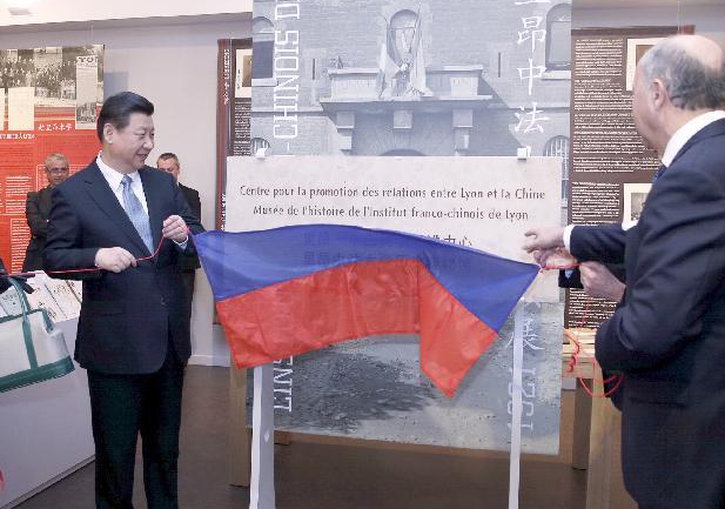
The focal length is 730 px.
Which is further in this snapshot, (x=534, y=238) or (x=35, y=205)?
(x=35, y=205)

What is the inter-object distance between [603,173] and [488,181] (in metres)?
3.06

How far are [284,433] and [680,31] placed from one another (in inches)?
154

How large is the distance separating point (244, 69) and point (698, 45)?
15.3ft

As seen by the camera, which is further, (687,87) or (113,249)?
(113,249)

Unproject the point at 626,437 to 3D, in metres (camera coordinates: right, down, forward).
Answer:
(0.61, 0.42, 1.68)

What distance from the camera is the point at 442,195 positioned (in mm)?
2687

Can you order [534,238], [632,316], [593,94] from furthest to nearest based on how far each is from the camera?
1. [593,94]
2. [534,238]
3. [632,316]

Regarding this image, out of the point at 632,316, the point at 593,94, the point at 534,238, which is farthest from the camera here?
the point at 593,94

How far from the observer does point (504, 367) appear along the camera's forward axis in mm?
2764

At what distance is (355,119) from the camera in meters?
2.85

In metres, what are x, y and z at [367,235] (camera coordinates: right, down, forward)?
(0.02, -0.07, 2.55)

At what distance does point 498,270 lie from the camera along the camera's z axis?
8.15ft

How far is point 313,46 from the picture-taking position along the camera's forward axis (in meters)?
2.87

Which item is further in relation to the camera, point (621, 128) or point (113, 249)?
point (621, 128)

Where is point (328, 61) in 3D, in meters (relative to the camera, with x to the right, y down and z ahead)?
(-0.14, -0.77, 2.87)

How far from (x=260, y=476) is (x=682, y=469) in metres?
1.67

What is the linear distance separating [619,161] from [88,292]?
405 centimetres

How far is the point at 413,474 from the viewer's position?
3896mm

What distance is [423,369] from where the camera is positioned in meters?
2.53

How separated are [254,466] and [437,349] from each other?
0.85m

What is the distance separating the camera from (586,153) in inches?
212

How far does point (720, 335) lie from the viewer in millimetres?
1557
